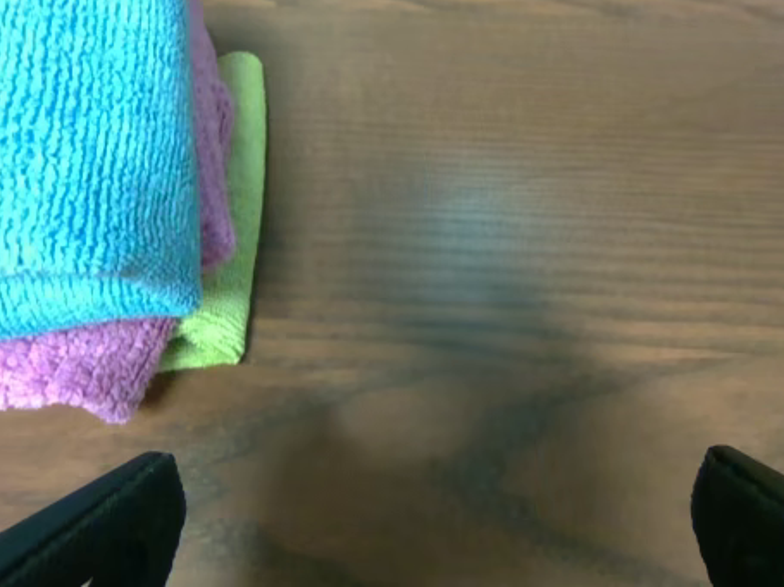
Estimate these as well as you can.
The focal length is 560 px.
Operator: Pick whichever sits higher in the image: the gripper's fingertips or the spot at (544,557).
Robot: The gripper's fingertips
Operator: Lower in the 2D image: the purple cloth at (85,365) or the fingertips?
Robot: The fingertips
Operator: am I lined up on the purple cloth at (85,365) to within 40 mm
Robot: No
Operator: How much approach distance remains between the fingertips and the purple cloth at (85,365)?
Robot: ~45 mm
